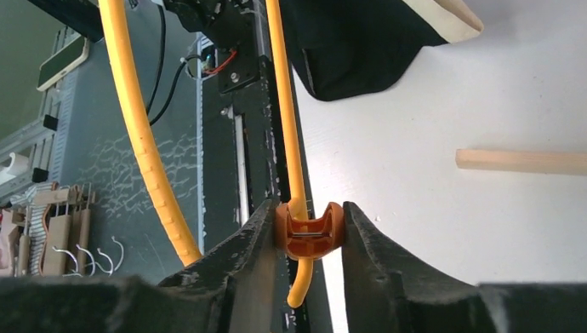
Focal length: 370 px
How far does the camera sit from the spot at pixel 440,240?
Its depth is about 34.2 centimetres.
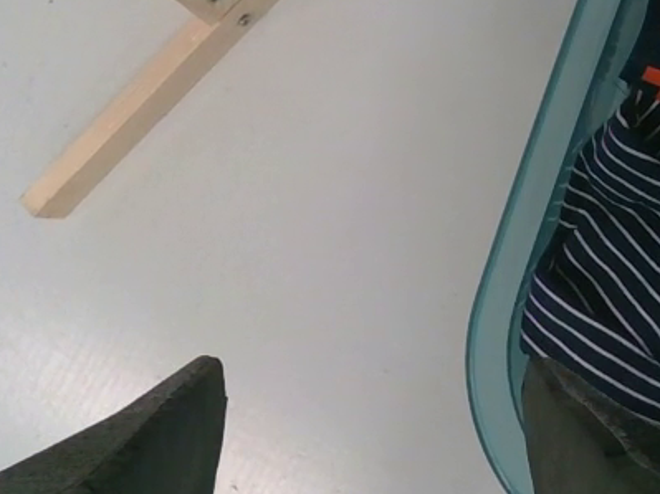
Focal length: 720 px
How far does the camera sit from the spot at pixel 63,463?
Its depth is about 9.1 centimetres.
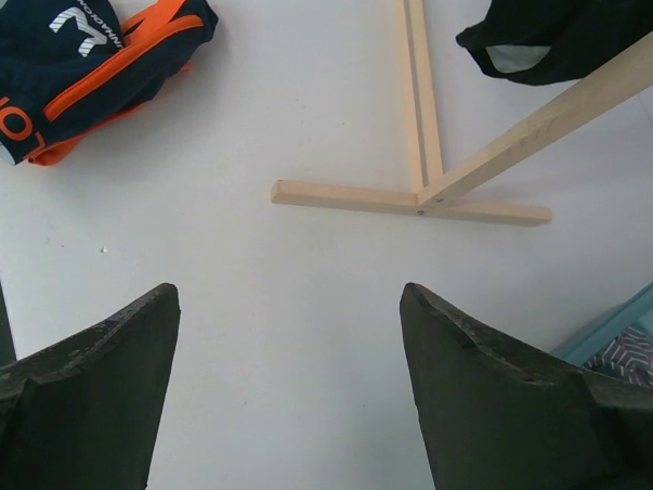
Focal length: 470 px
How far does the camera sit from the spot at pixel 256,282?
Its depth is about 36.8 centimetres.
